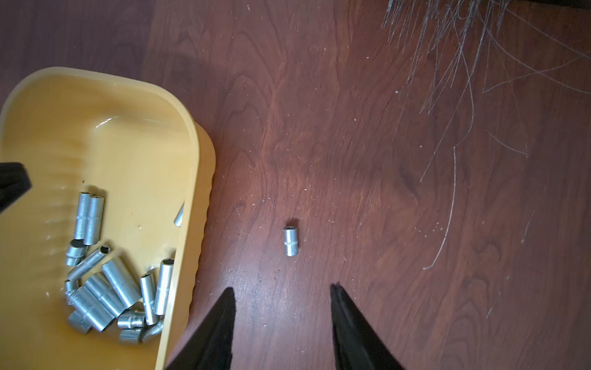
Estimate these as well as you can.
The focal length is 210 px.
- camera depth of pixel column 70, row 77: 15.5 cm
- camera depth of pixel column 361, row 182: 20.5 cm
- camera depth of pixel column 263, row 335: 21.2 cm
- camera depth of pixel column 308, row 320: 20.9 cm
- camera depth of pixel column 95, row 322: 20.2 cm
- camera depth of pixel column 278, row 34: 21.0 cm
